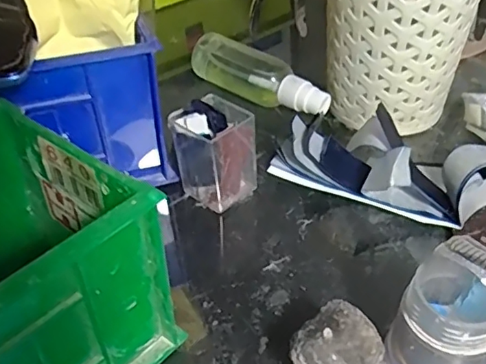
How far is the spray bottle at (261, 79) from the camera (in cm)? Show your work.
Opposite edges: (193, 47), (329, 109)
Physical span ~ 10.5 cm
Apparent span = sqrt((329 - 193)**2 + (109 - 47)**2) = 149 px
Focal length ~ 550 px
Distance = focal length * physical span / apparent span = 550 * 10.5 / 149 = 38.8 cm
